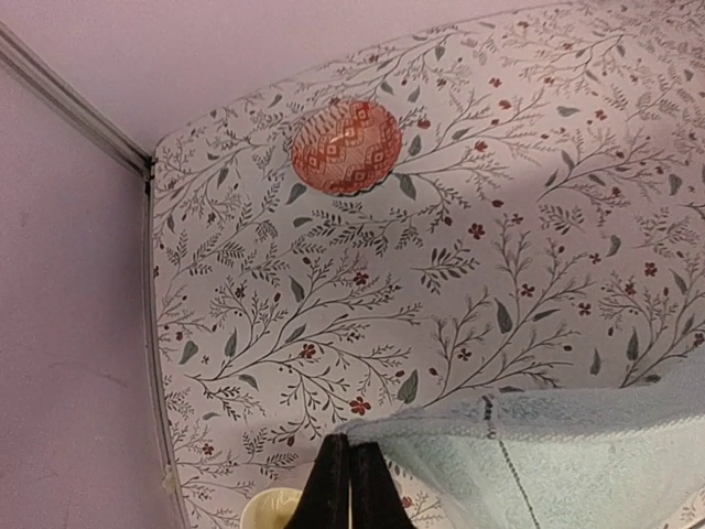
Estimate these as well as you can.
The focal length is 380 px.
Q1. Distance of the spot at pixel (485, 56) from the lens (centimetres)? Leave out the unit.
A1. 43.7

Q2. Give me the range from the camera to the spot at pixel (52, 357). Report lengths in centimetres. Leave out the unit.
A2. 31.2

Q3. depth from camera for the spot at pixel (377, 384)
Report lengths in centimetres. Leave out the unit.
A3. 34.2

Q4. Of the spot at pixel (87, 279) and the spot at pixel (435, 320), which lies nearer to the camera?
A4. spot at pixel (435, 320)

